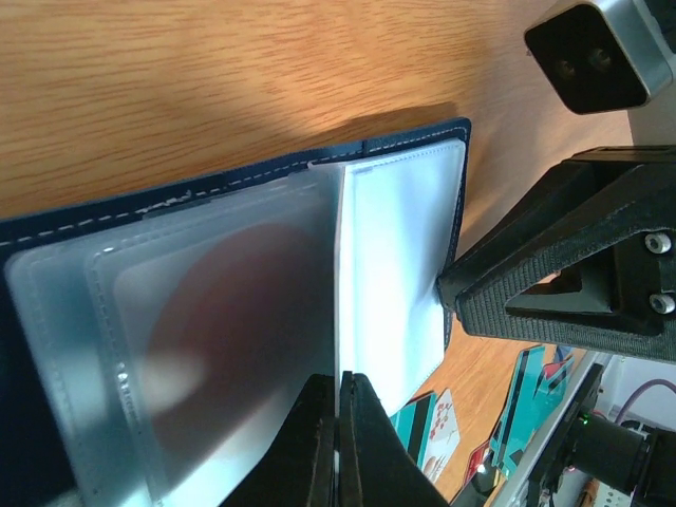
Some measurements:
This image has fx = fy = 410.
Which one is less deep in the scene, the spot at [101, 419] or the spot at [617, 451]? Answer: The spot at [101, 419].
